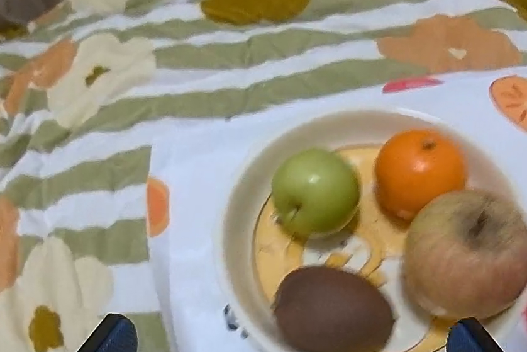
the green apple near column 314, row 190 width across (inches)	2.1
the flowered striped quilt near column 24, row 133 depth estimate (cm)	63.4
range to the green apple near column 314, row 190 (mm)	220
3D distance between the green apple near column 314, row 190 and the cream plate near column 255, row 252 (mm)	61
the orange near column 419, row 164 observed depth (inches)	8.6
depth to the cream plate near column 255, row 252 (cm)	24.9
